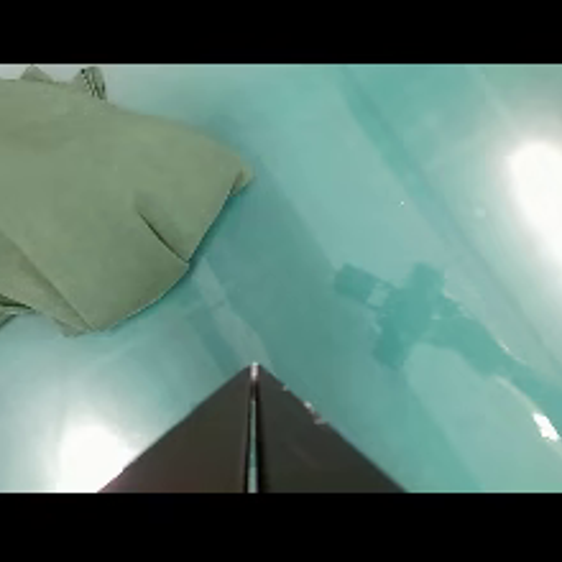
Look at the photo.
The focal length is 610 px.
The distance between the lens and the spot at pixel column 494, row 187 is 0.522 m.
Seen from the camera, the spot at pixel column 100, row 88 lies at a depth of 0.505 m.
In this image, the depth of the spot at pixel column 312, row 172 is roughly 0.508 m.
The vector from the spot at pixel column 210, row 266 to the spot at pixel column 494, row 187 has a length of 0.247 m.
